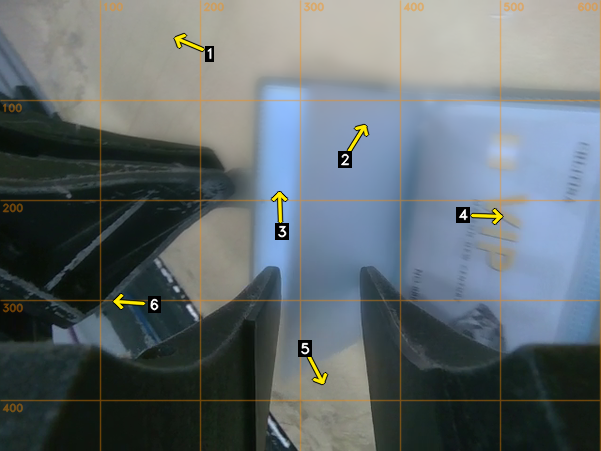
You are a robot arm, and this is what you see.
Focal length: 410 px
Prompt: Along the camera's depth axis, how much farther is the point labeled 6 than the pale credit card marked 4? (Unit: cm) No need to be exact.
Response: 23

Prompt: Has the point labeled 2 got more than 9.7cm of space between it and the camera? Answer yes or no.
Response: yes

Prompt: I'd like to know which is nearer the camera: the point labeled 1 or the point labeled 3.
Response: point labeled 3

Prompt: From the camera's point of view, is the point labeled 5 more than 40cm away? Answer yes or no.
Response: no

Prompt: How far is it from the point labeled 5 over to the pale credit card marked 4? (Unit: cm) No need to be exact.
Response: 13

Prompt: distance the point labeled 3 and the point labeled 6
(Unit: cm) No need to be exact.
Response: 27

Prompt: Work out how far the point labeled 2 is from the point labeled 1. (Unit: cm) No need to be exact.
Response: 17

